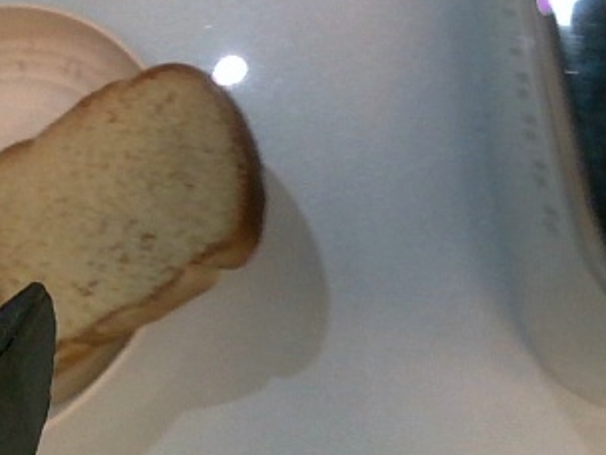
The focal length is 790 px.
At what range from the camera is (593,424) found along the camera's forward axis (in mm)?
338

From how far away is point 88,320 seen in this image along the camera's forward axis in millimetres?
333

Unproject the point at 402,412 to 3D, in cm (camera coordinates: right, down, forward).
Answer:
(4.3, 7.9, 35.2)

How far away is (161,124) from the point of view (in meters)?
0.341

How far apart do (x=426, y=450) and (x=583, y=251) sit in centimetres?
18.3

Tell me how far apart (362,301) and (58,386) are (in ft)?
0.454

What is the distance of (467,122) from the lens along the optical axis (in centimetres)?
38.4

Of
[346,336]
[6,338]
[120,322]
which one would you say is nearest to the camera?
[6,338]

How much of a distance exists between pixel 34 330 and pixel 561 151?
0.443 ft

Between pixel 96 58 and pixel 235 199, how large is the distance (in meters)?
0.139

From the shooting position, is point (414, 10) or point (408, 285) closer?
point (408, 285)

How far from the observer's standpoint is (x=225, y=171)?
322 millimetres

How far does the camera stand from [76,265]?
343mm

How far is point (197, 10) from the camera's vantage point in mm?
424

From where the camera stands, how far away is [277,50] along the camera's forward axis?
411 millimetres

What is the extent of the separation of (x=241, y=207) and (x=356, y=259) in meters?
0.078

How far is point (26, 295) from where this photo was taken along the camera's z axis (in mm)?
98

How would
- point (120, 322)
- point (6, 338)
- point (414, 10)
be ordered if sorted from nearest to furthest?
point (6, 338)
point (120, 322)
point (414, 10)

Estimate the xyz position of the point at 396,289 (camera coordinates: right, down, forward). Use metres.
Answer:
(0.043, 0.027, 0.367)

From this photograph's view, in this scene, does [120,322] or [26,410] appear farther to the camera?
[120,322]

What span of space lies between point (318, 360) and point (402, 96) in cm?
13.5

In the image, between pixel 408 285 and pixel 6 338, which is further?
pixel 408 285

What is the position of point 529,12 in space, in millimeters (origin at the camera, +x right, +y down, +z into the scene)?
(59, -56, 200)
